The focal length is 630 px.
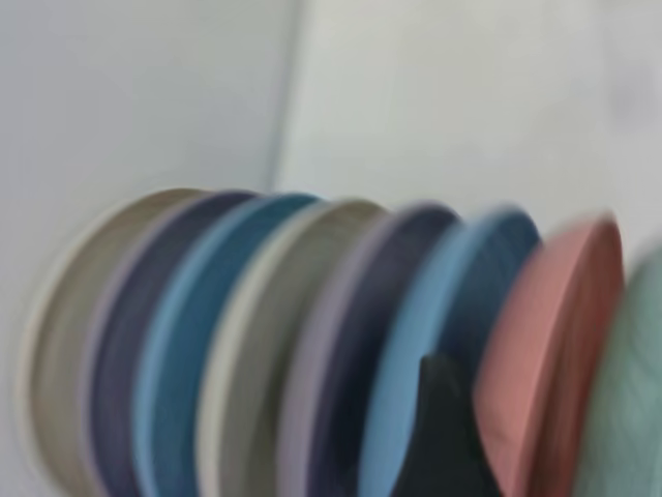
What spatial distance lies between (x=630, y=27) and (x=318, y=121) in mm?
213

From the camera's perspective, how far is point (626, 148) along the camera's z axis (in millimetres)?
347

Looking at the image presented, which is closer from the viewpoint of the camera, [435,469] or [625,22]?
[435,469]

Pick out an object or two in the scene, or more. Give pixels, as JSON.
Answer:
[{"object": "pink plate", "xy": [547, 341]}]

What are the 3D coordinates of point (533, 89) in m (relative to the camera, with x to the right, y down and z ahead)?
(0.117, -0.100, 0.384)

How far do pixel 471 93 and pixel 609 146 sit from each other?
9.5 cm

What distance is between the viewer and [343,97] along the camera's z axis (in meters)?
0.462

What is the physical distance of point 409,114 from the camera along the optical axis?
42.8 centimetres

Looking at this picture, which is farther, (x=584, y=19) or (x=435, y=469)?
(x=584, y=19)

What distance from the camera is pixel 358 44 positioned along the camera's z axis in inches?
18.27

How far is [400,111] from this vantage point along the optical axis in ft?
1.419

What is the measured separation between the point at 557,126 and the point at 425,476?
0.325 meters

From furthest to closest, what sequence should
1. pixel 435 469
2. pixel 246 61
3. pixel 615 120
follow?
pixel 246 61, pixel 615 120, pixel 435 469

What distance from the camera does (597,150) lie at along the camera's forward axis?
356mm

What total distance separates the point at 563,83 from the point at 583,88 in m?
0.013

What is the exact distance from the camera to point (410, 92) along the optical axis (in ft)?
1.414

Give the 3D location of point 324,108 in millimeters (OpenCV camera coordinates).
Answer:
(-10, -109, 469)

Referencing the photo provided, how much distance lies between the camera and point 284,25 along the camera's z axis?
47.5 cm
